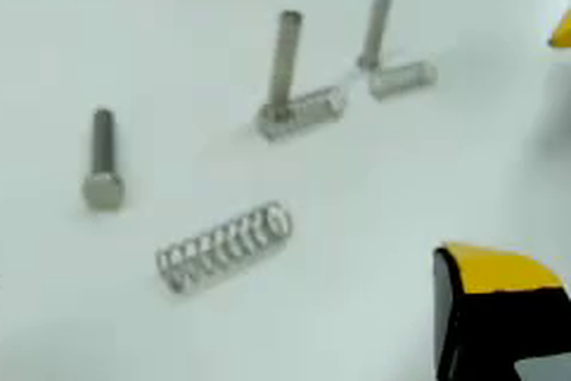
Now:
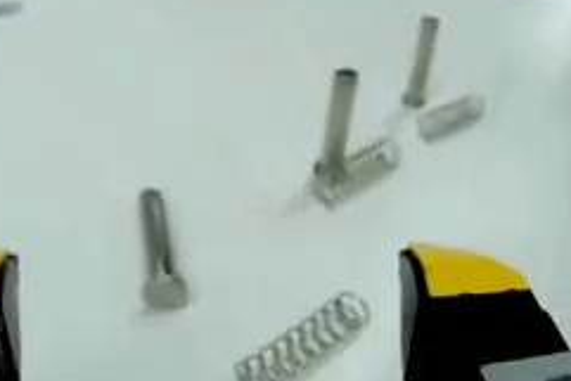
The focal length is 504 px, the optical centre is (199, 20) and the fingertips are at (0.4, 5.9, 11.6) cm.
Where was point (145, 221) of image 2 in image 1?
[95, 134]
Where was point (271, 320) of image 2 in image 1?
[197, 220]
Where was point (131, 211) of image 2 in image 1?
[84, 129]
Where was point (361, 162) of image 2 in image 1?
[305, 104]
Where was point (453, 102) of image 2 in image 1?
[406, 66]
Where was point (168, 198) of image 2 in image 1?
[119, 119]
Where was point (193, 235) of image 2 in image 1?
[138, 150]
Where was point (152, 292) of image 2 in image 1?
[93, 190]
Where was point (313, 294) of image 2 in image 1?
[242, 201]
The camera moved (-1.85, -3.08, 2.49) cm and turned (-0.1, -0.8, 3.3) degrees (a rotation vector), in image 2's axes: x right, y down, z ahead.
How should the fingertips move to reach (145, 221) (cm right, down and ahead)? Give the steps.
Match in image 1: (95, 134)
Lens distortion: too large to triangulate
Depth by eye ≈ 19.4 cm
Right of the camera ≈ -2.2 cm
Down from the camera ≈ 8.2 cm
Offset = (right, down, depth) − fingertips = (-2.2, 8.2, 19.4) − (0.4, 5.9, 11.6) = (-2.6, 2.3, 7.8) cm
Between the fingers? no
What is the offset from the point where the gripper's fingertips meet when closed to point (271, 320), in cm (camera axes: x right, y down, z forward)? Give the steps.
Match in image 1: (197, 220)
Lens distortion: too large to triangulate
Depth by eye ≈ 16.0 cm
Right of the camera ≈ 2.6 cm
Down from the camera ≈ 11.0 cm
Offset = (right, down, depth) − fingertips = (2.6, 11.0, 16.0) − (0.4, 5.9, 11.6) = (2.2, 5.1, 4.4) cm
Between the fingers? no
